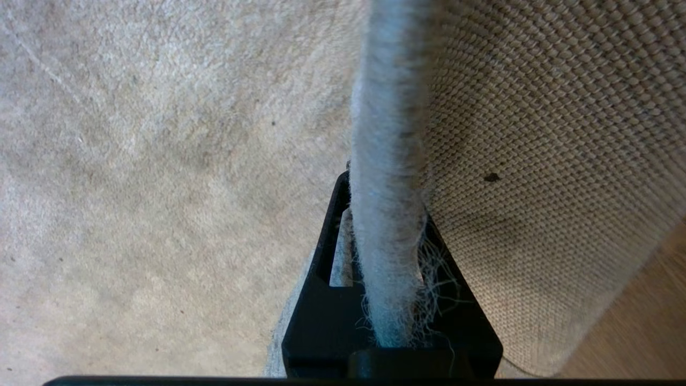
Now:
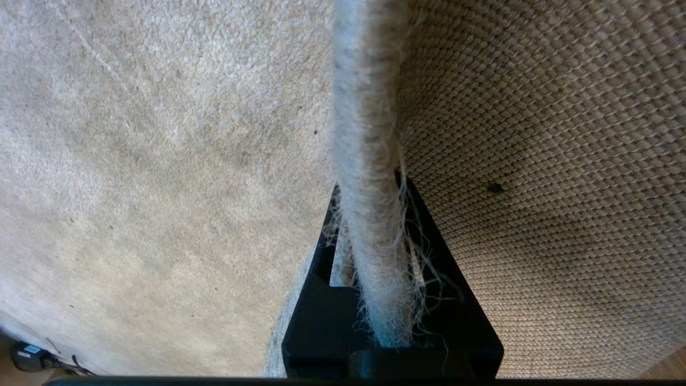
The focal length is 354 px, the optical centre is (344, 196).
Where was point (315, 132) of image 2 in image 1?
[273, 123]
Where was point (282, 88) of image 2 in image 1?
[238, 83]
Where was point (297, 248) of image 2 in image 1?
[264, 248]
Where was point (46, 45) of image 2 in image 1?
out of view
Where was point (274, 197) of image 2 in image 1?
[237, 196]
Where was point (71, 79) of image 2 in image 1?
[16, 96]
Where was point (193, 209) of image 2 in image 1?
[154, 223]
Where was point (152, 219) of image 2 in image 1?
[109, 242]
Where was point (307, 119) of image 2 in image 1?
[264, 111]
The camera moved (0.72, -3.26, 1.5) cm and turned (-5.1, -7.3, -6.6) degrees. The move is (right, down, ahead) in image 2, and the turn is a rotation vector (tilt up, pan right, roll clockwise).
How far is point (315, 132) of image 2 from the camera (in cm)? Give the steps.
Match in image 1: (273, 123)
Lens distortion: small
Corrected for the turn = (273, 123) rotated by (5.1, 7.3, 6.6) degrees = (329, 86)
Disparity in y = 86 - 132 = -46 px
Pixels from centre = 86 - 196 = -110 px
Depth = (focal length * move down - pixels from centre * move ahead) / disparity = (354 * (-3.26) - (-110) * 1.5) / (-46) = (-1154.04 - (-165)) / (-46) = -989.04 / (-46) = 21.5 cm
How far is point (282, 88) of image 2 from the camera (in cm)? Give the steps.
Match in image 1: (238, 83)
Lens distortion: small
Corrected for the turn = (238, 83) rotated by (5.1, 7.3, 6.6) degrees = (298, 42)
Disparity in y = 42 - 88 = -46 px
Pixels from centre = 42 - 196 = -154 px
Depth = (focal length * move down - pixels from centre * move ahead) / disparity = (354 * (-3.26) - (-154) * 1.5) / (-46) = (-1154.04 - (-231)) / (-46) = -923.04 / (-46) = 20.1 cm
